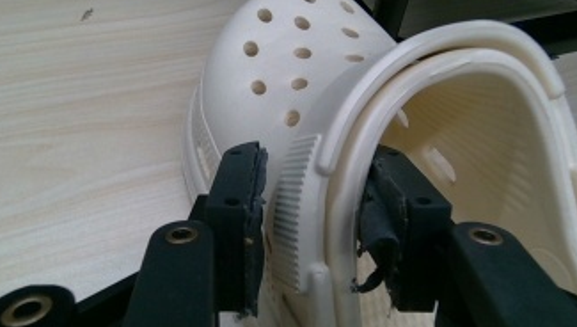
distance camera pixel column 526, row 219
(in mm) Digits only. 108
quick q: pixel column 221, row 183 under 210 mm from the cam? Yes
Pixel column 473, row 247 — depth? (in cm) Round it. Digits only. 7
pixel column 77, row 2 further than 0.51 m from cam No
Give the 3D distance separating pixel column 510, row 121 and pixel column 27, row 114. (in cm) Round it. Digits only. 24
